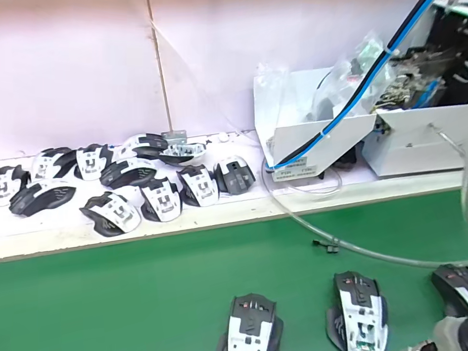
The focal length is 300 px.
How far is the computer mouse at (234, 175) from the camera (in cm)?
60.4
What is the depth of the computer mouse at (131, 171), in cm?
62.4
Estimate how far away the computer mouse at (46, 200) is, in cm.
57.7
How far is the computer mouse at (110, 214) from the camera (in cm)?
53.7
